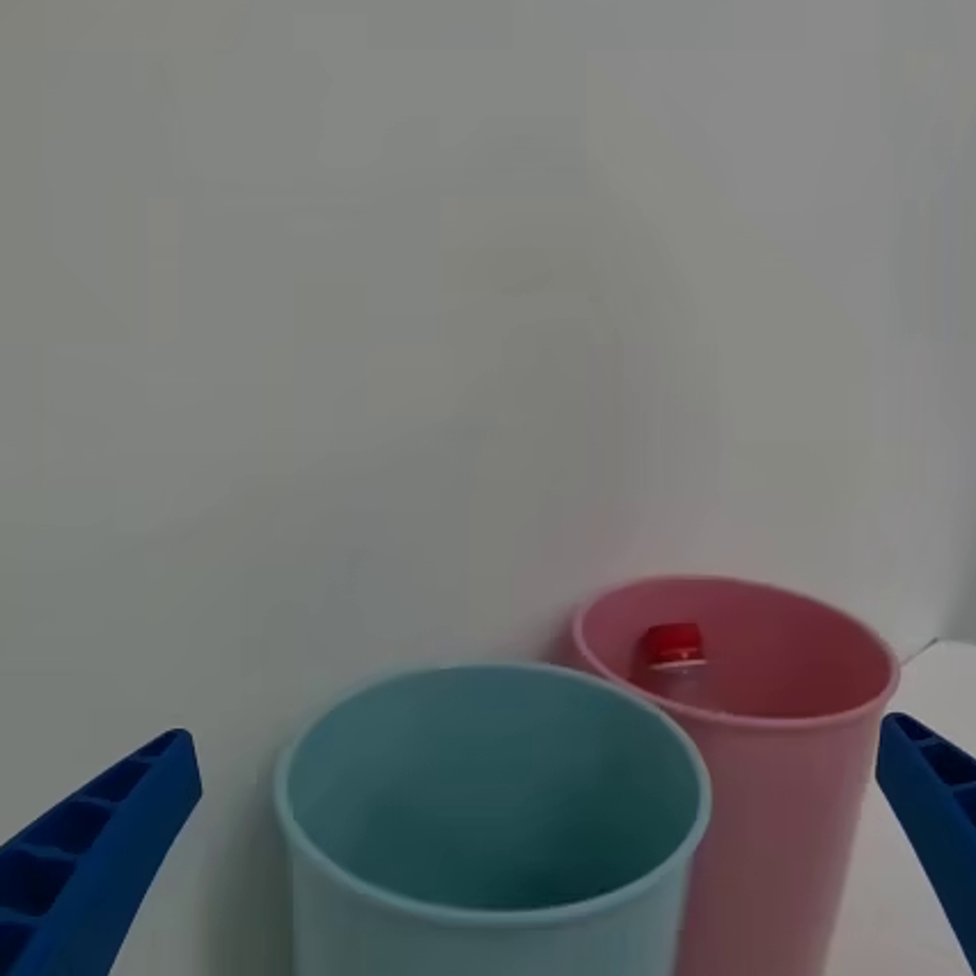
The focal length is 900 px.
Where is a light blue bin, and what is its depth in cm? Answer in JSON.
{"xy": [486, 926], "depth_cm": 27.3}
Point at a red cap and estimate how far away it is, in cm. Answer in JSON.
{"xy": [663, 644], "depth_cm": 52.4}
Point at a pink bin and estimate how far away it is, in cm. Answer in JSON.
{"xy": [789, 732], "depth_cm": 39.4}
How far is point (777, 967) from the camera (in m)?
0.450
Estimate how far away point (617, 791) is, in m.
0.407
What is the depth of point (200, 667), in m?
0.350
